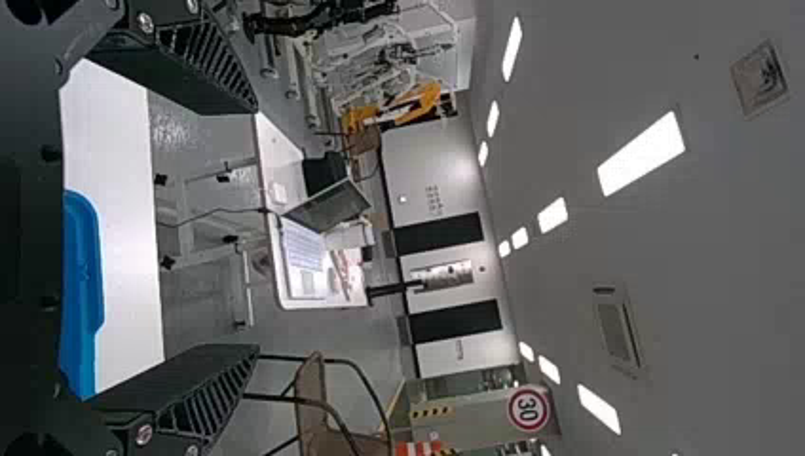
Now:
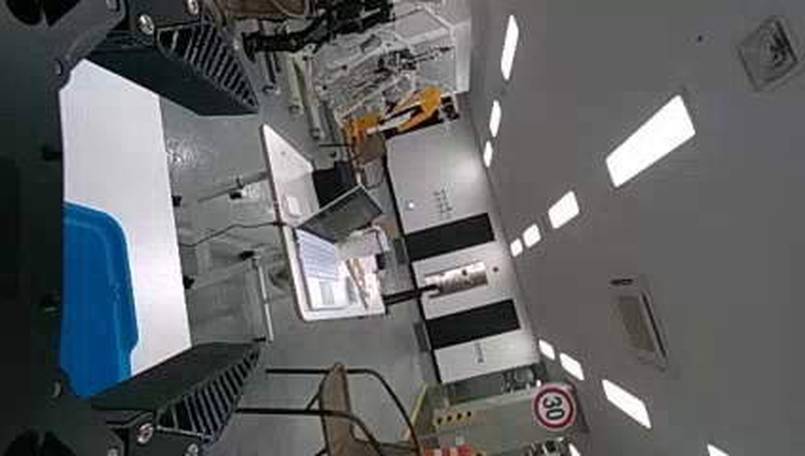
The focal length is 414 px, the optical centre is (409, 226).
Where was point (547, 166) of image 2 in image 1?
[540, 170]
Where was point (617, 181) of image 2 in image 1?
[607, 191]
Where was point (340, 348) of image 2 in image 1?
[319, 337]
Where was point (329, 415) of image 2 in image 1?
[303, 403]
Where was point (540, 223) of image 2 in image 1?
[529, 226]
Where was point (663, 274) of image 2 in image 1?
[644, 285]
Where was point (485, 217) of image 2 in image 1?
[475, 216]
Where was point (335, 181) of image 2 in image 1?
[325, 171]
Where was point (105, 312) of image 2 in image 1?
[72, 291]
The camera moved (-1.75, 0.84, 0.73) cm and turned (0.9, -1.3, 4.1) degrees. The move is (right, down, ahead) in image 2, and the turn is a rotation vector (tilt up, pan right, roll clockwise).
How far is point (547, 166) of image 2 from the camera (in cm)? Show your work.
In image 1: (540, 170)
Lens distortion: small
With the camera's turn undone = (540, 170) rotated by (-0.9, 1.3, -4.1) degrees = (546, 167)
Disparity in x = 546 - 547 = -1 px, too small to triangulate
Depth by eye ≈ 551.1 cm
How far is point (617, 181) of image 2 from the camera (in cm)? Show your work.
In image 1: (607, 191)
Lens distortion: small
With the camera's turn undone = (607, 191) rotated by (-0.9, 1.3, -4.1) degrees = (616, 183)
Disparity in y = 183 - 181 = 2 px, too small to triangulate
Depth by eye ≈ 349.3 cm
